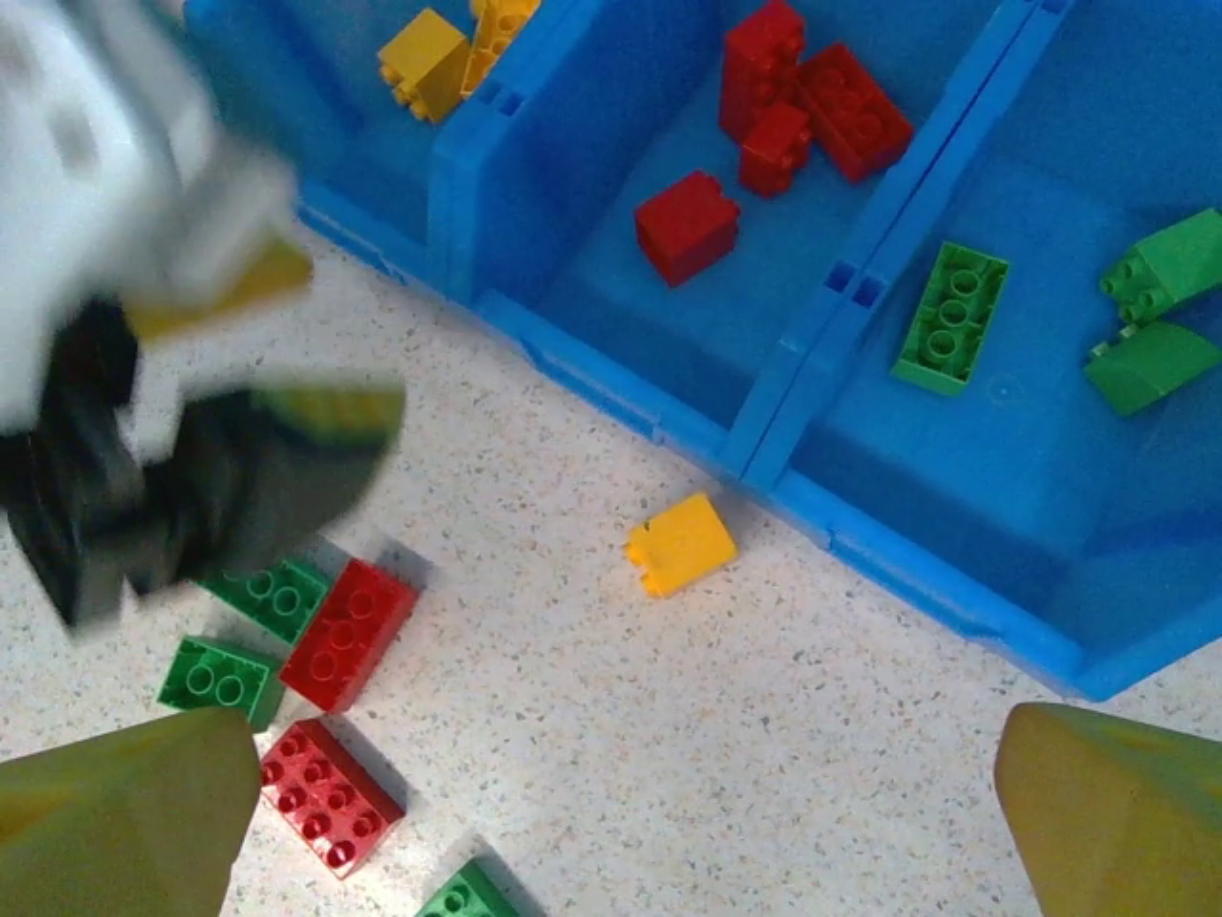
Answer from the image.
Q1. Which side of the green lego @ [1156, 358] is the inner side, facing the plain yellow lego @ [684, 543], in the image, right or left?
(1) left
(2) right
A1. 1

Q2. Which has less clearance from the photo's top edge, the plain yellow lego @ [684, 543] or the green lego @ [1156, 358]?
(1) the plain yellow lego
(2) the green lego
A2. 2

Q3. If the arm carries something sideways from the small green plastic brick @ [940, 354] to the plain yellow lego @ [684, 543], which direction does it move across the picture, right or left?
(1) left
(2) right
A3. 1

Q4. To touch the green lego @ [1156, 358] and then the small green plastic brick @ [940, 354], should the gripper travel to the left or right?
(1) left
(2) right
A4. 1

